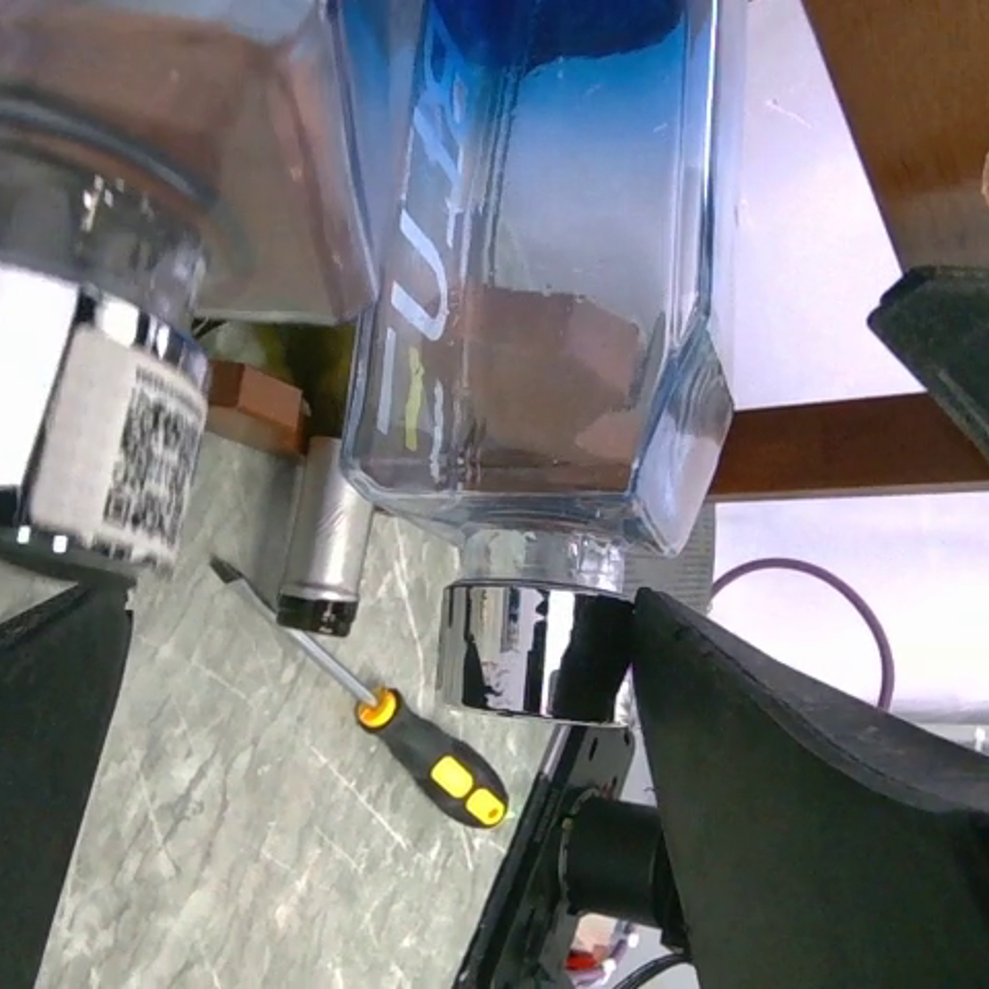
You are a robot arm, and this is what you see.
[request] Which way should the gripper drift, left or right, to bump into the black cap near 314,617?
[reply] left
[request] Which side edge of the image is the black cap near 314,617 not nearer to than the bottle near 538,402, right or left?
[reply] right
